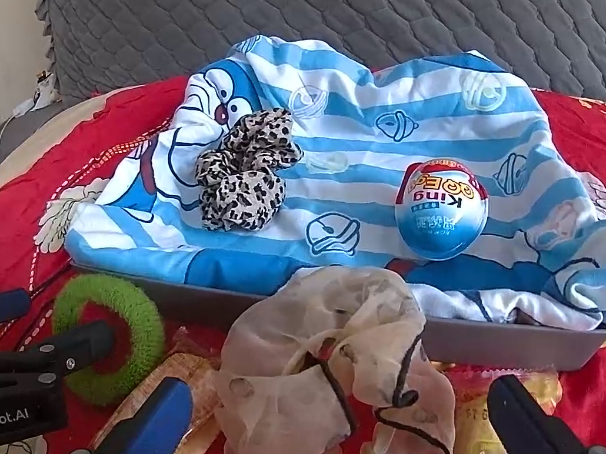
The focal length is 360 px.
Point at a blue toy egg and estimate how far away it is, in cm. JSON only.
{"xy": [441, 205], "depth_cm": 17.7}
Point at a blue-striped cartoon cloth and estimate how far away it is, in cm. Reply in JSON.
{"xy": [543, 258], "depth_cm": 17.2}
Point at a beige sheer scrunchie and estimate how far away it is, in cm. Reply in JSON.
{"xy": [340, 332], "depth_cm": 12.0}
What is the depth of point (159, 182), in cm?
24.2
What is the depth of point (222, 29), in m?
0.46
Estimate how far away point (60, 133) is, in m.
0.39
